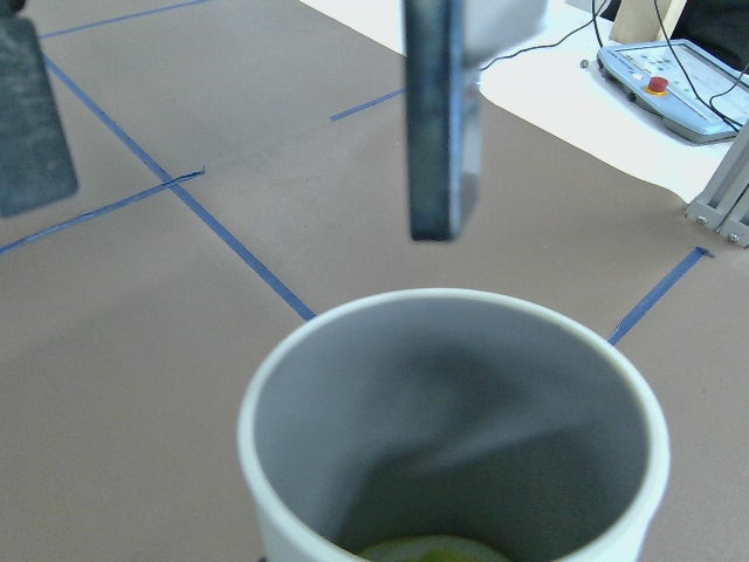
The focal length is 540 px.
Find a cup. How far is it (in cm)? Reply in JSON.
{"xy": [461, 412], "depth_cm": 14.6}
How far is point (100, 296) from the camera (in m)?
0.437
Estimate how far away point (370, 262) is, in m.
0.486
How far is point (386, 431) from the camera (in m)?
0.147
